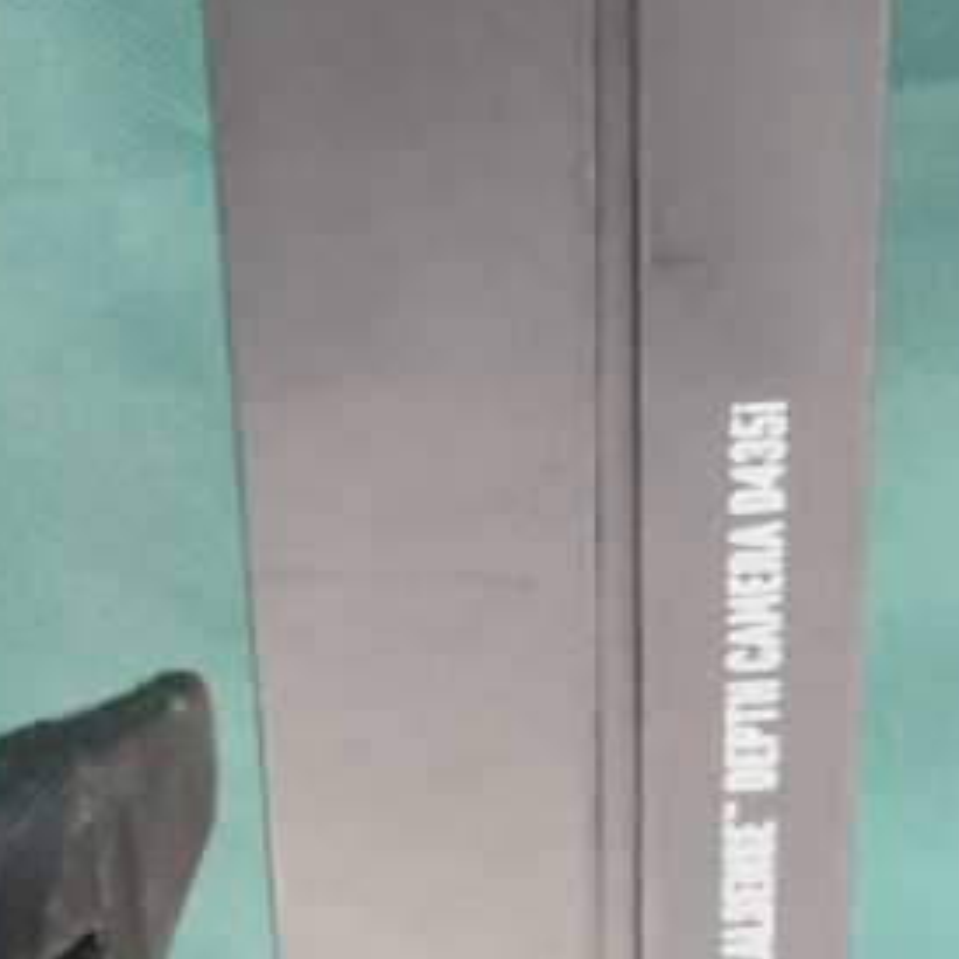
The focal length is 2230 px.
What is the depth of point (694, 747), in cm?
20.2
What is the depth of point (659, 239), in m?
0.18
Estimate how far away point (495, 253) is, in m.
0.18
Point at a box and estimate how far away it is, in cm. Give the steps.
Location: (547, 68)
Endpoints: (246, 504), (862, 504)
Apparent size = 862 - 246 = 616 px
True size ≈ 5.3 cm
Depth = focal length · true size / apparent size = 2230 · 5.3 / 616 = 19.2 cm
